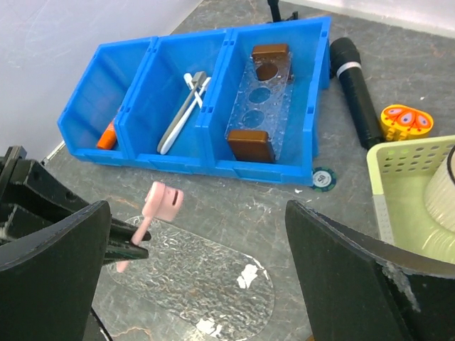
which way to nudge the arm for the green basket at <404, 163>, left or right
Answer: Horizontally, the green basket at <404, 163> is offset from the gripper to the right.
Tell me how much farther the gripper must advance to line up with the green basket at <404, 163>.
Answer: Moving straight along its axis, the tool tip reaches the level of the green basket at <404, 163> after 16.8 cm.
